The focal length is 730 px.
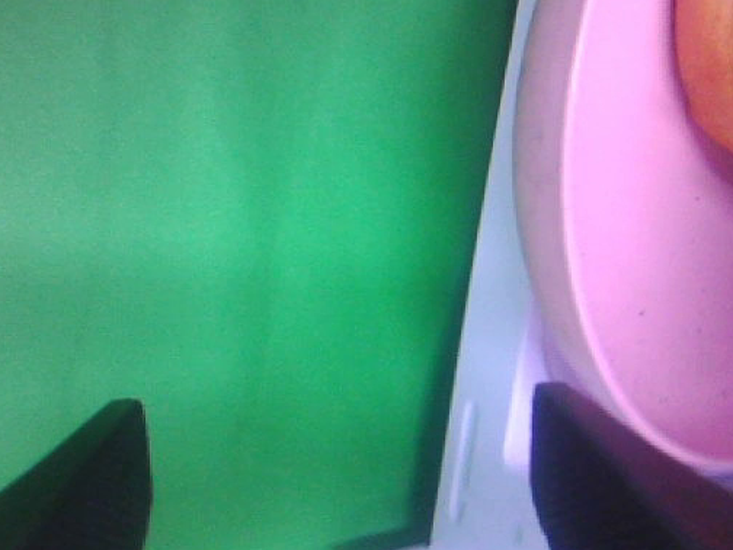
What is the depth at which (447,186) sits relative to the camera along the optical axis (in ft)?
0.837

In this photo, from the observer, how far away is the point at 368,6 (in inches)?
8.94

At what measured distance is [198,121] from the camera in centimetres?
20.6

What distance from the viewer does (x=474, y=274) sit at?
0.241 m

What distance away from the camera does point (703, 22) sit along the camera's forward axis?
0.213 metres

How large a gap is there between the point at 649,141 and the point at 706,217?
0.040 m

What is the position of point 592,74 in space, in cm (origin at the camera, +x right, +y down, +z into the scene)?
(6.2, -5.5, 20.3)

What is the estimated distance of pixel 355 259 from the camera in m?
0.243

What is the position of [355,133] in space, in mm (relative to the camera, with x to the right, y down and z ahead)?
(-4, -46, 234)

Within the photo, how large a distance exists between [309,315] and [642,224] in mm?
107

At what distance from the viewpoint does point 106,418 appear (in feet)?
0.332

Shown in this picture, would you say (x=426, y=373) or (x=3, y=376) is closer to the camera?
(x=3, y=376)

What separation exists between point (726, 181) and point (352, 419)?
0.482 feet

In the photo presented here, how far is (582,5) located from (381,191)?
0.337 ft

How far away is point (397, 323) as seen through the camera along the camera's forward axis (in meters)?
0.255

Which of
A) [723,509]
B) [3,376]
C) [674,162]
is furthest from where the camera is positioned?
[674,162]

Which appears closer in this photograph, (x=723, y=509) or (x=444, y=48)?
(x=723, y=509)

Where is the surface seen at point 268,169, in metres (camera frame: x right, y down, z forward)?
(-0.030, -0.032, 0.221)

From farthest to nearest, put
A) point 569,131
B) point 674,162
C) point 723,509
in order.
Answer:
point 674,162
point 569,131
point 723,509

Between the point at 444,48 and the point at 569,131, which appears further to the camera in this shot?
the point at 444,48

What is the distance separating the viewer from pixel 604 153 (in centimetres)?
21.2

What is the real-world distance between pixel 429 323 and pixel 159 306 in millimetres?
99

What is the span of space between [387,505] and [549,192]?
14.8 centimetres
